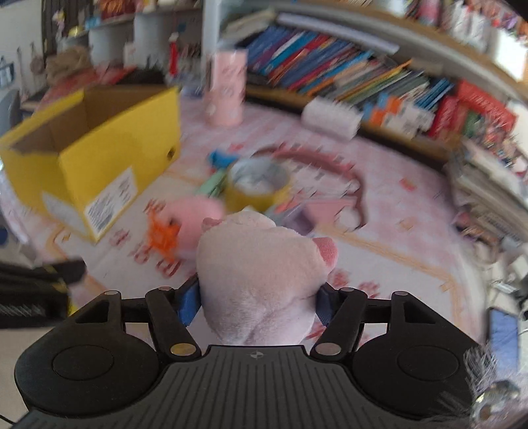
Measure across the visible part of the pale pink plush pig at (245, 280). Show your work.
Physical size ~ 6.3 cm
Edge pixels: (196, 263), (314, 304)
Apparent size = sqrt((314 - 196)**2 + (304 - 263)**2) = 125 px
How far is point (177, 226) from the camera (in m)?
0.21
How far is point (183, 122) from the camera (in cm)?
49.6
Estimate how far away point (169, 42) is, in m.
0.82
